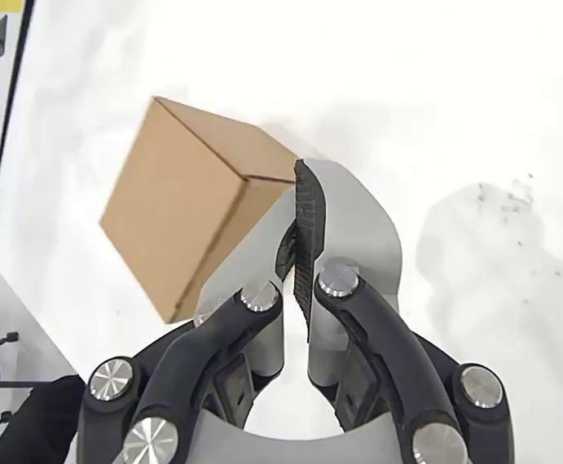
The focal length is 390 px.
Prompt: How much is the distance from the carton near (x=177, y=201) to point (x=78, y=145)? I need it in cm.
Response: 29.3

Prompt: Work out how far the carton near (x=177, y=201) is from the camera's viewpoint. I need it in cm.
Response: 19.0

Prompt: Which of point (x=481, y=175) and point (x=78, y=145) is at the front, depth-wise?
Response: point (x=481, y=175)

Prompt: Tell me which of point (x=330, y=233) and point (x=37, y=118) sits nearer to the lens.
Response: point (x=330, y=233)

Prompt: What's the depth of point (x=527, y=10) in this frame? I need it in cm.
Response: 15.9

